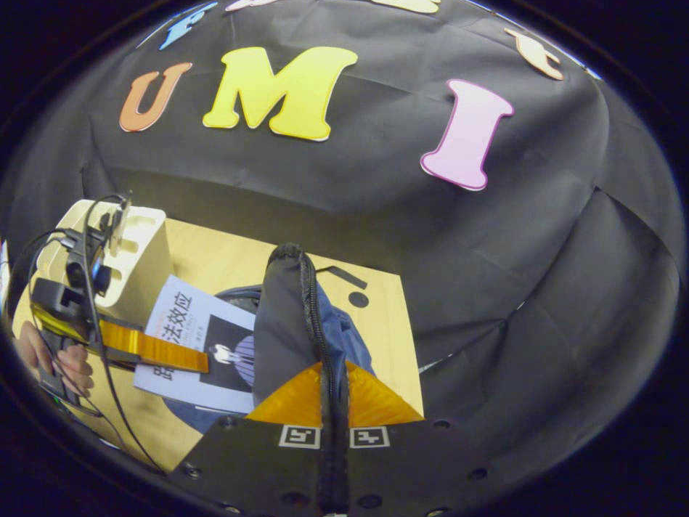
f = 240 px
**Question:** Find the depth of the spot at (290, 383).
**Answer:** 10.5 cm

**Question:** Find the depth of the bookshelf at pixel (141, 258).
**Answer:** 31.8 cm

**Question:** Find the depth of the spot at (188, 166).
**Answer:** 56.1 cm

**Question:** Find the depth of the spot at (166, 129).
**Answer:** 47.3 cm

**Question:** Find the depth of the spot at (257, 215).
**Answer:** 65.5 cm

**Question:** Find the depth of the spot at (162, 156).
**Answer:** 52.8 cm

